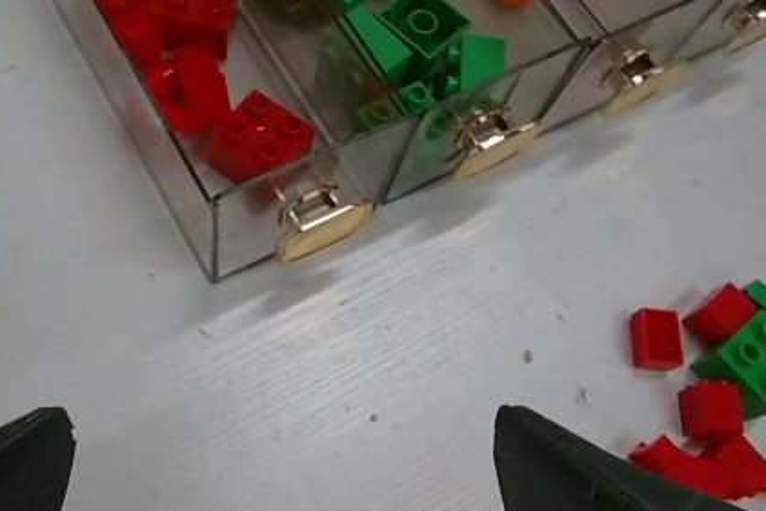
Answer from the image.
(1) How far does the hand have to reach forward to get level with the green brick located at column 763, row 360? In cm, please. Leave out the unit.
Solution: 9.1
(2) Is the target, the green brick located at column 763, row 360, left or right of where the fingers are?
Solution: right
